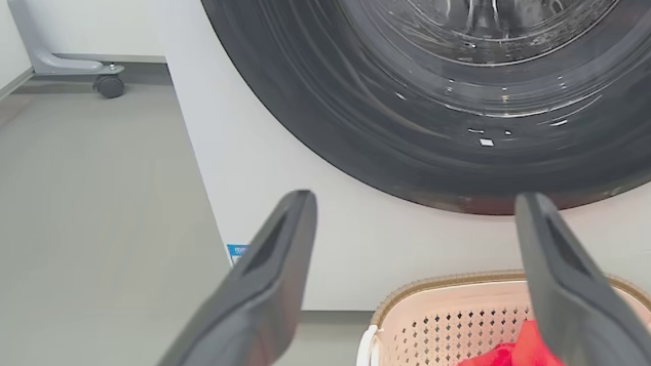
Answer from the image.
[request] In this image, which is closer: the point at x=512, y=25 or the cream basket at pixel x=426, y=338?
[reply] The point at x=512, y=25 is the nearer one.
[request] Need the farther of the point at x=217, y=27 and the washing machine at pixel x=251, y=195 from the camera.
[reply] The more distant is the washing machine at pixel x=251, y=195.
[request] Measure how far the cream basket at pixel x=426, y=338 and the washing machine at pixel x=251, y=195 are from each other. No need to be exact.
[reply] roughly 23 cm
